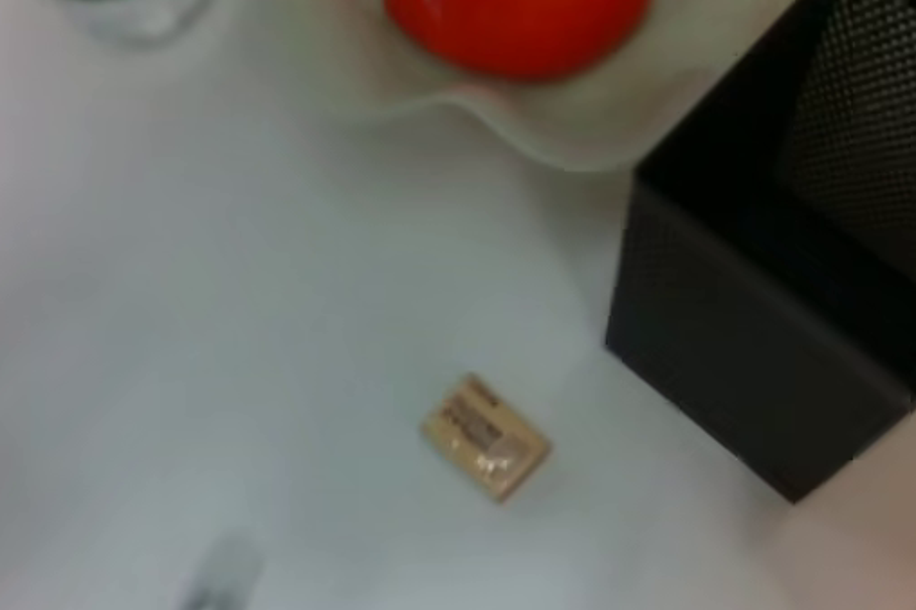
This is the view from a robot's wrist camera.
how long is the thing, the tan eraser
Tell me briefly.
around 32 millimetres
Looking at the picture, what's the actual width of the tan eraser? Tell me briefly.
22 millimetres or so.
